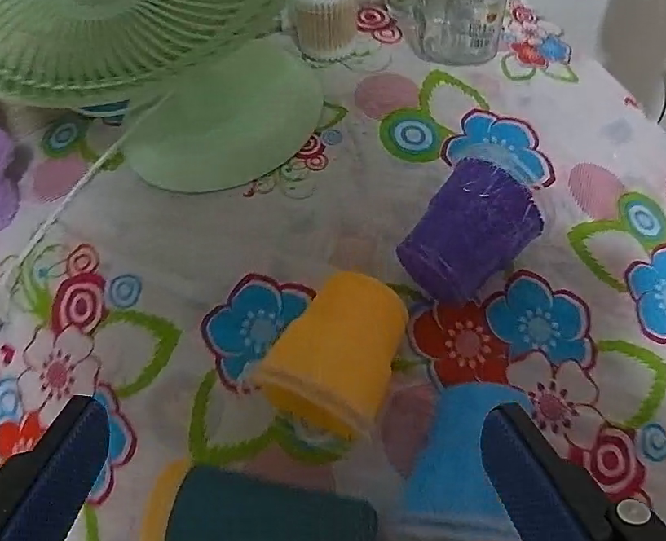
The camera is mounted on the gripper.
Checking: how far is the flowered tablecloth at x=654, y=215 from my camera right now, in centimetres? 33.7
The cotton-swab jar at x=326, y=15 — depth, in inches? 15.3
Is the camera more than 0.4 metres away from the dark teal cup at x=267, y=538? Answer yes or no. No
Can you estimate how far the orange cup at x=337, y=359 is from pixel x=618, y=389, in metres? 0.191
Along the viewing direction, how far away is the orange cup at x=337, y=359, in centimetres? 23.4
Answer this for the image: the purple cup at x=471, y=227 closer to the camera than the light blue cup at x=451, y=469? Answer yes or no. No
